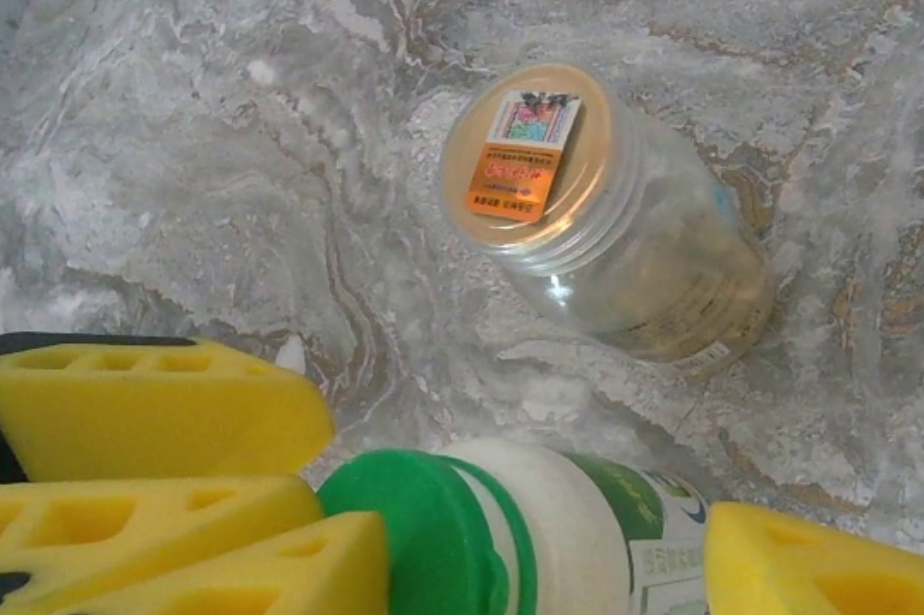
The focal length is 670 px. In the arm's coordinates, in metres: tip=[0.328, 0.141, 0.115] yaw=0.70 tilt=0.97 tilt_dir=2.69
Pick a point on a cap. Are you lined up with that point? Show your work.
Cap: at (428, 559)
Going straight down, the gripper lands at: (619, 544)
Offset right in the picture ≈ -0.015 m
Offset up in the picture ≈ -0.002 m
Picture right, in the arm's axes = (cos(yaw), sin(yaw)) = (cos(0.70), sin(0.70)) = (0.765, 0.644)
Picture up, in the arm's axes = (-sin(yaw), cos(yaw)) = (-0.644, 0.765)
Move = offset right * picture right + offset up * picture up = -0.015 * (0.765, 0.644) + (-0.002) * (-0.644, 0.765) = (-0.010, -0.011) m
New position = tip + move = (0.328, 0.141) + (-0.010, -0.011) = (0.318, 0.130) m
Distance to move = sqrt((-0.010)^2 + (-0.011)^2) = 0.015 m
Lined up (within 0.02 m)? 0.015 < 0.02, so yes
